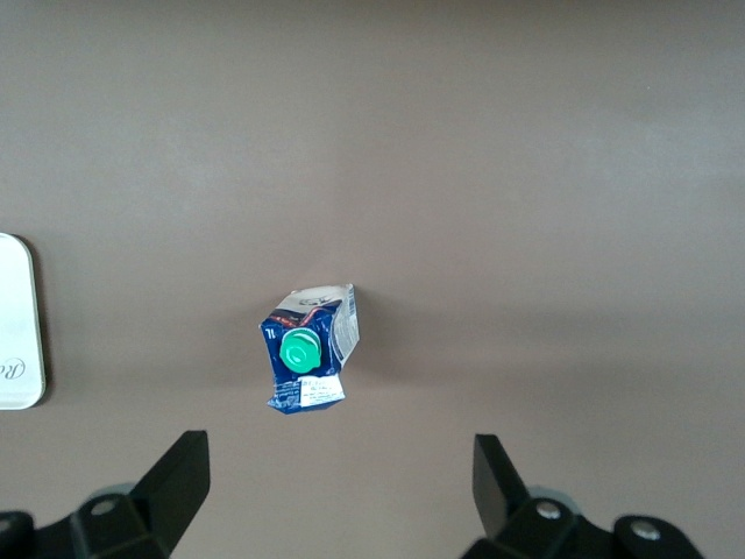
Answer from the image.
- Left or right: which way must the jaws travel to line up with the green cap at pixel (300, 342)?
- To reach the green cap at pixel (300, 342), the hand has to go left.
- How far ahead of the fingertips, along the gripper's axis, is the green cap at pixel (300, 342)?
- For the fingertips to be even with the green cap at pixel (300, 342), the arm must advance 19.6 cm.
